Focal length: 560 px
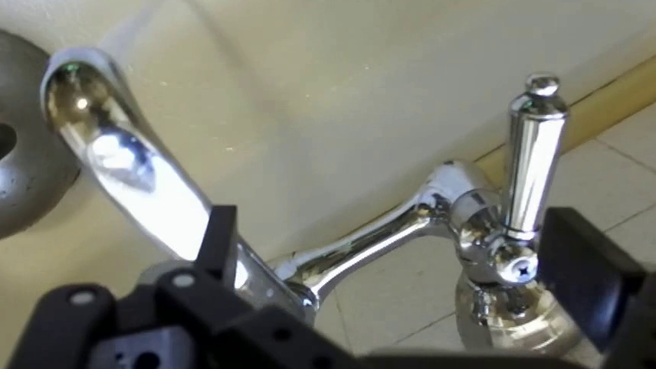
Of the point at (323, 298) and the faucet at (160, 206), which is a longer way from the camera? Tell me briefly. It's the point at (323, 298).
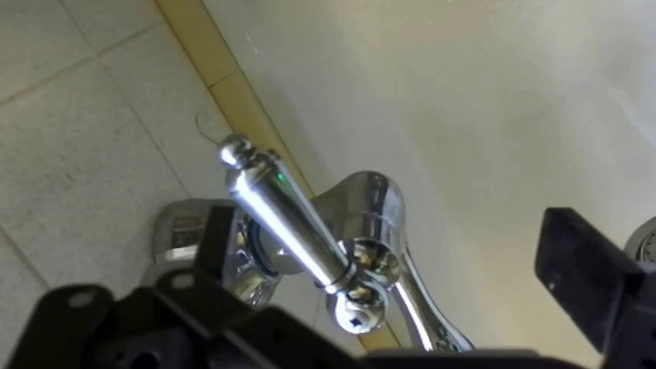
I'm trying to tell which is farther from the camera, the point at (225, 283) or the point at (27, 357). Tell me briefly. It's the point at (225, 283).
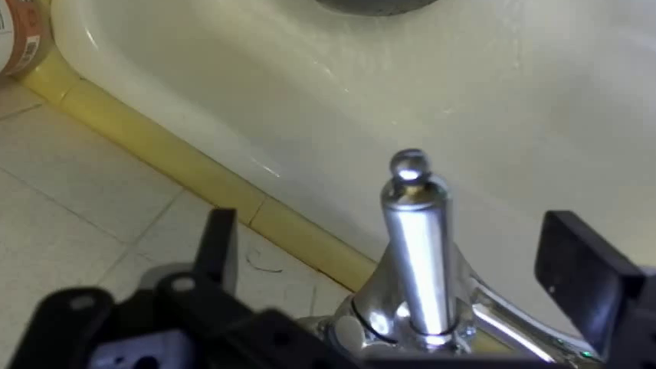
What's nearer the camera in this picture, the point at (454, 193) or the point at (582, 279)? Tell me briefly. The point at (582, 279), by the look of it.
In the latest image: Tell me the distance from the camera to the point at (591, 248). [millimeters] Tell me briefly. 139 millimetres from the camera.
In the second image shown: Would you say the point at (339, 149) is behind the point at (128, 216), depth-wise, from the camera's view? Yes.
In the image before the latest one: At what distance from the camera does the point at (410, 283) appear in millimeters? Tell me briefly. 260 millimetres.
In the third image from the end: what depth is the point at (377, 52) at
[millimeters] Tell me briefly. The depth is 550 millimetres.
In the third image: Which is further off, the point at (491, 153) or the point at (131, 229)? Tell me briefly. My answer is the point at (491, 153).
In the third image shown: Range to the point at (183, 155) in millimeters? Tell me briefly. Roughly 379 millimetres from the viewpoint.
